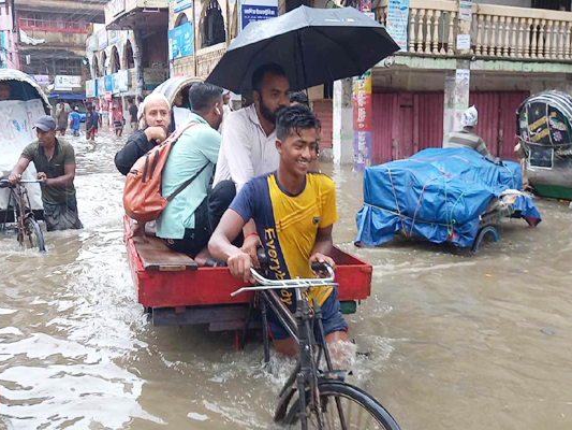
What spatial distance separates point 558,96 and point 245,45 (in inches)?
279

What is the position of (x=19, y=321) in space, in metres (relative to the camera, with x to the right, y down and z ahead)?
(-2.30, 0.92, 5.15)

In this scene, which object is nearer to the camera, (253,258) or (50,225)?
(253,258)

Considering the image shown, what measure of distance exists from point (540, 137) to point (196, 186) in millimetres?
7079

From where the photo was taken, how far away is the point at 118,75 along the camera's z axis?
34.5m

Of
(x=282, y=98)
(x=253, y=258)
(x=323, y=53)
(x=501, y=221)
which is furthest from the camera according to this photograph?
(x=501, y=221)

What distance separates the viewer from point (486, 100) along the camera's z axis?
54.5 feet

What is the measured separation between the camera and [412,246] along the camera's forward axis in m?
7.63

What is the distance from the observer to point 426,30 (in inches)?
534

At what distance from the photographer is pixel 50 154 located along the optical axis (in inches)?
309

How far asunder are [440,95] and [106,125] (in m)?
32.0

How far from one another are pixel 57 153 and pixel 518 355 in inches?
240

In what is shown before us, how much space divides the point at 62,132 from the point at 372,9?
17599 millimetres

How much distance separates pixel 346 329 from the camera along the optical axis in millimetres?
3551

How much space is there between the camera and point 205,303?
3.94 meters

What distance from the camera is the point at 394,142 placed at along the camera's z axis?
1625 centimetres

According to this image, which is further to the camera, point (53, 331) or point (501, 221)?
point (501, 221)

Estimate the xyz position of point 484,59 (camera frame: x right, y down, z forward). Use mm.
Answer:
(4588, -3588, 14133)

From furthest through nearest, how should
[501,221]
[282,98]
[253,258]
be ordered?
1. [501,221]
2. [282,98]
3. [253,258]

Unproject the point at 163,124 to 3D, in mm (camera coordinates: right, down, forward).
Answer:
(-1119, -829, 5485)

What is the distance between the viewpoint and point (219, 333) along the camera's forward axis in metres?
4.77

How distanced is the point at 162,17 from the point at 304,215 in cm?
2826

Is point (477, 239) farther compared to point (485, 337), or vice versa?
point (477, 239)
